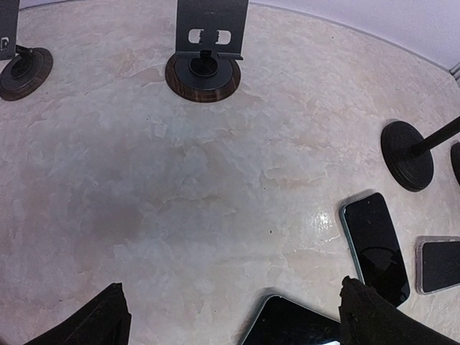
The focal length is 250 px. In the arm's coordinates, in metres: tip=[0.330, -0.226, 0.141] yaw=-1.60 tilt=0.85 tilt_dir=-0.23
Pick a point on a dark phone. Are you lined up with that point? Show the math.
Dark phone: pixel (438, 264)
Where the gripper would land if lowered vertically: (201, 282)
Error right in the picture: about 0.326 m
Error up in the picture: about -0.017 m (as if seen from straight overhead; perspective puts the point's pixel above the landing spot)
Picture right, in the arm's axes = (cos(yaw), sin(yaw)) = (cos(-1.60), sin(-1.60)) = (-0.029, -1.000)
Picture up, in the arm's axes = (-sin(yaw), cos(yaw)) = (1.000, -0.029)
Move = error right * picture right + error up * picture up = 0.326 * (-0.029, -1.000) + (-0.017) * (1.000, -0.029) = (-0.026, -0.326) m
Target = tip + move = (0.330, -0.226) + (-0.026, -0.326) = (0.304, -0.552) m
Distance to move = sqrt((-0.026)^2 + (-0.326)^2) = 0.327 m
Lined up (within 0.02 m)? 0.327 >= 0.02, so no
